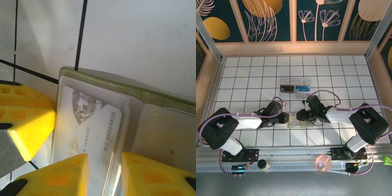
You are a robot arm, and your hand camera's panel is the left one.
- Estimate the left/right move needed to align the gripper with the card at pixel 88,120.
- left: 1.0 centimetres
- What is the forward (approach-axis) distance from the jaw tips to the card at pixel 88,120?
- 2.2 centimetres
